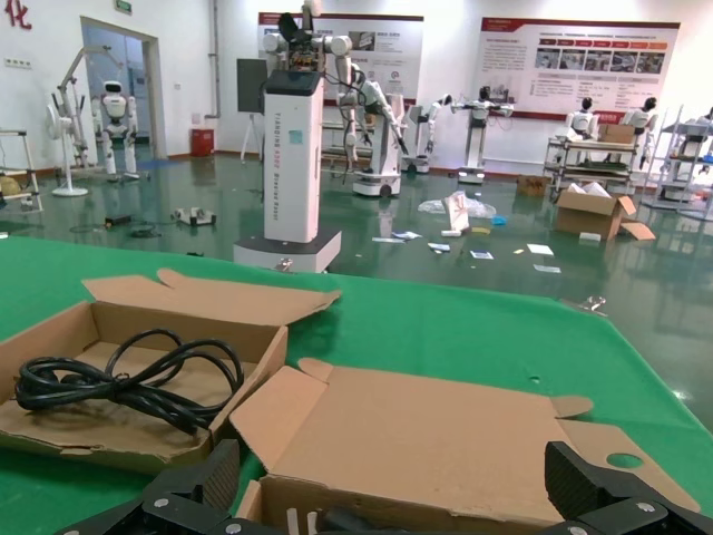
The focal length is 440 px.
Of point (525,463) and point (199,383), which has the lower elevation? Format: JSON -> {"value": "point (199,383)"}
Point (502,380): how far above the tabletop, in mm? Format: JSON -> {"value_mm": 0}
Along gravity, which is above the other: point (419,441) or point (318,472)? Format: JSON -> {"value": "point (318,472)"}
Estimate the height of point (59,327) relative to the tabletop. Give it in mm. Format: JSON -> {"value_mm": 42}
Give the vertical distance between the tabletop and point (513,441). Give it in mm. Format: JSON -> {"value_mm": 22}
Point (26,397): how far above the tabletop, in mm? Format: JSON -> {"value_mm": 33}
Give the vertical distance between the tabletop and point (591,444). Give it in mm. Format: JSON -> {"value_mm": 16}
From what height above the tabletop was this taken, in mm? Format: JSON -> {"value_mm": 287}
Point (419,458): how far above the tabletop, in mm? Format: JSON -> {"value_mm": 36}
